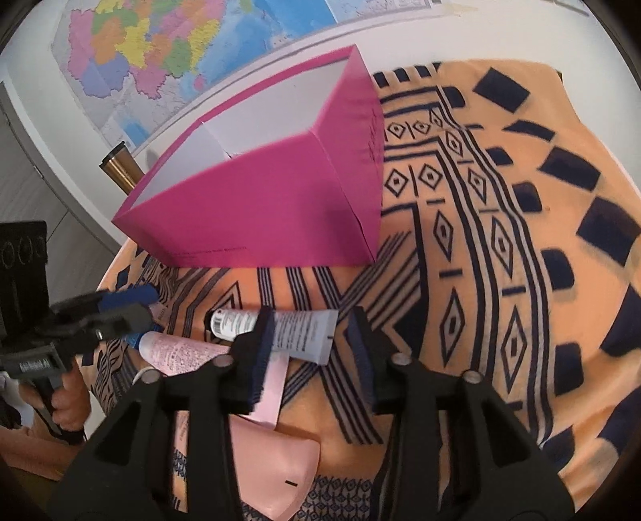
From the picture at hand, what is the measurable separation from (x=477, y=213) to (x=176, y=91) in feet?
1.797

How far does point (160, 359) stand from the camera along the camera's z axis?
0.528 feet

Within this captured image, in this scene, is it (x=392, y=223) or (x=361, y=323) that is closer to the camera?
(x=361, y=323)

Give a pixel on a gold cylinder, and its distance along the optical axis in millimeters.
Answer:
(119, 172), 427 millimeters

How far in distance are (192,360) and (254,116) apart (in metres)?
0.343

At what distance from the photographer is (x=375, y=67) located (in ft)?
0.878

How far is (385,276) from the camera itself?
0.158 meters

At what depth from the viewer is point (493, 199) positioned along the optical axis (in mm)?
150

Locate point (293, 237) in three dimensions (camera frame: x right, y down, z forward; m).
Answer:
(-0.012, -0.010, 0.166)

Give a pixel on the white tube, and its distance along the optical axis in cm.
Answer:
(289, 329), 15.2 cm

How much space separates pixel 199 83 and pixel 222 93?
0.056 m

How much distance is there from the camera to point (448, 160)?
199 mm

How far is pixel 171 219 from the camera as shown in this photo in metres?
0.184

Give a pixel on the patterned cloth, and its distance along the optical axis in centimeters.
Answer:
(501, 240), 13.0 centimeters

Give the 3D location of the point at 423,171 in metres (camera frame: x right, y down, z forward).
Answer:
(0.104, -0.075, 0.204)

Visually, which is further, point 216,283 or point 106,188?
point 106,188

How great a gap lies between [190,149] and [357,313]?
37.6 centimetres

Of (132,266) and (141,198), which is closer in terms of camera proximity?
(141,198)

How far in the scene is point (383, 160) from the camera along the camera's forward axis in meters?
0.231

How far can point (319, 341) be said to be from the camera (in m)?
0.144
